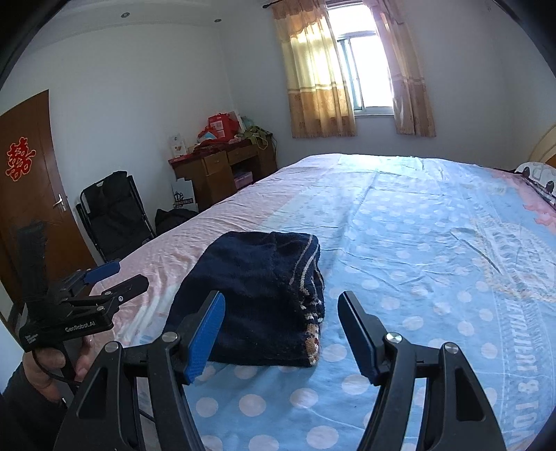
does point column 202, row 90 exceed 370 centimetres in distance from the camera
(Y/N)
N

What is the distance between the camera and point column 322, row 198? Report lengths in centimeters.
70.0

Is point column 217, row 389 out past 30 centimetres from the camera? (Y/N)
N

Could you figure out which of point column 162, row 308 and point column 433, row 306 is farther away?
point column 162, row 308

What's the camera's distance to point column 244, row 71? Report lengths in centimeters.
213.0

Point column 385, row 281 closer than 73 centimetres to the lens? (Y/N)
Y

